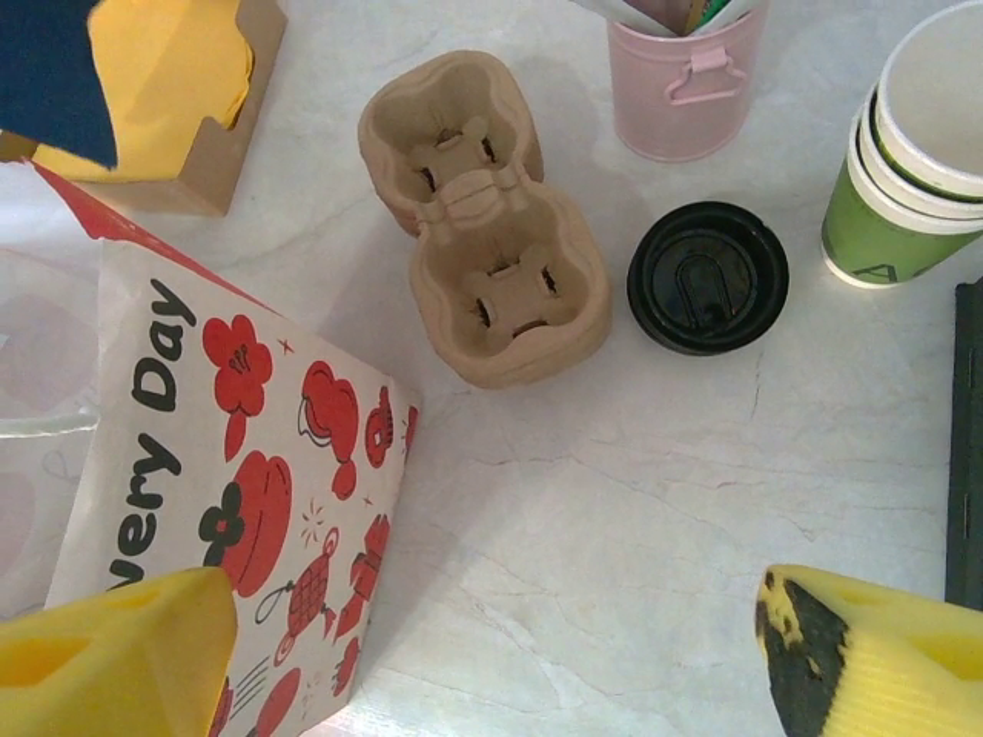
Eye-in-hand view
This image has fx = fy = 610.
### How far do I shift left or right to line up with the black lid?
14 cm to the right.

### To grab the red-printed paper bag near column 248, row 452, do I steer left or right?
Left.

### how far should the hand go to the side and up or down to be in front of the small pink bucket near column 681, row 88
11 cm to the right, 7 cm up.

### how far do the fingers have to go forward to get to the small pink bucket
32 cm.

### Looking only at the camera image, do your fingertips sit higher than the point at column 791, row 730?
Yes.

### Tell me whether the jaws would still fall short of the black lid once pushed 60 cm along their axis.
No.

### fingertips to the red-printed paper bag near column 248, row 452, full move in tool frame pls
9 cm to the left, 6 cm down, 12 cm forward.

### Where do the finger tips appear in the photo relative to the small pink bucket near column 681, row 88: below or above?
Below.

